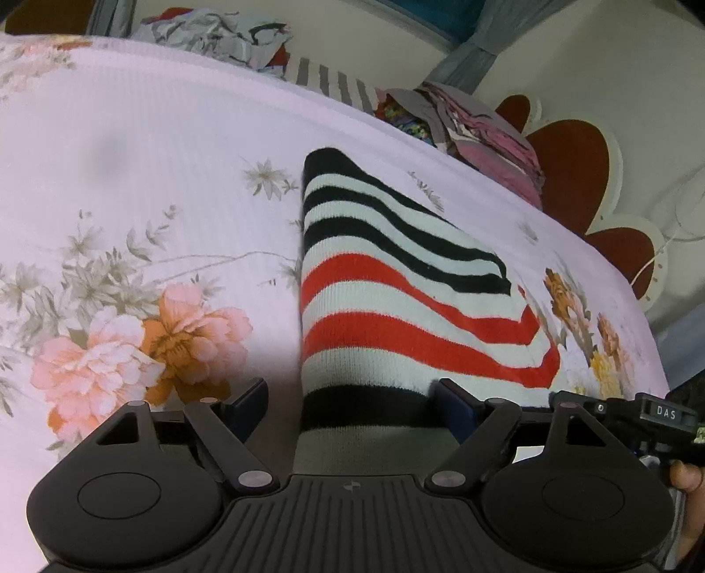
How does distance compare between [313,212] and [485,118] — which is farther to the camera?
[485,118]

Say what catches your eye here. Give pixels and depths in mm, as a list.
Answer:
- floral bedsheet (154, 154): 200 mm
- folded striped knit garment (396, 300): 173 mm

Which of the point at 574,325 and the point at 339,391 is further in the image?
the point at 574,325

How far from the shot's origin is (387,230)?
8.48 inches

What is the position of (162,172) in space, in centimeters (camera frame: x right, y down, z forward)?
(-14.0, -9.8, 19.8)

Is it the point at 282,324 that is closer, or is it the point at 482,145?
the point at 282,324

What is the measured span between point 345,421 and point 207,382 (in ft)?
0.247

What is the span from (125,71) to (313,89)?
1065 mm

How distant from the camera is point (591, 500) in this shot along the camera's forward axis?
0.144ft

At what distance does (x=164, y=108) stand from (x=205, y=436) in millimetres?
298

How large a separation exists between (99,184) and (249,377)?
0.563 ft

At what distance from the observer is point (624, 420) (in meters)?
0.169

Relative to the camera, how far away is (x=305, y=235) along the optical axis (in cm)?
20.5

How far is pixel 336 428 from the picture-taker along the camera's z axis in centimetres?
12.5

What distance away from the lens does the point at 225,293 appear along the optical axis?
18.2cm

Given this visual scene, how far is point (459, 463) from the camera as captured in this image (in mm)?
68

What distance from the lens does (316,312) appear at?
0.536ft

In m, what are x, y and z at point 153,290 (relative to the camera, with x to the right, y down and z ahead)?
(-0.112, -0.009, 0.160)
